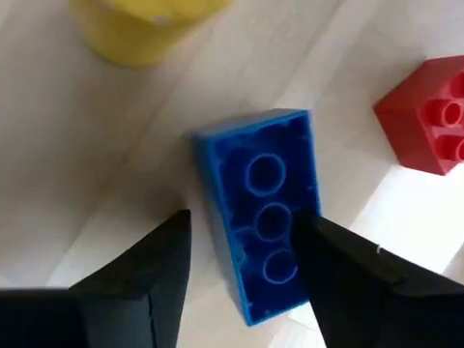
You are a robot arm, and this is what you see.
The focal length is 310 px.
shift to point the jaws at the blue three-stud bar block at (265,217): 0.007m right and 0.009m up
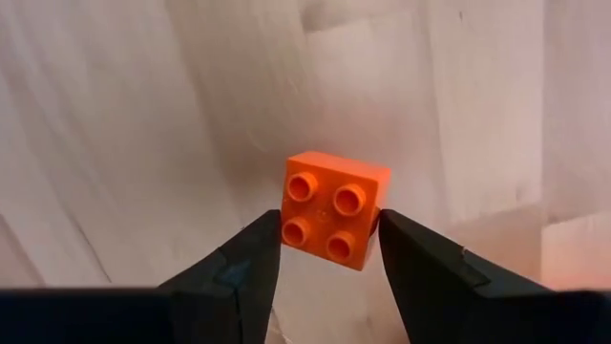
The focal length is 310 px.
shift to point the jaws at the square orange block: 0.002m left and 0.011m up
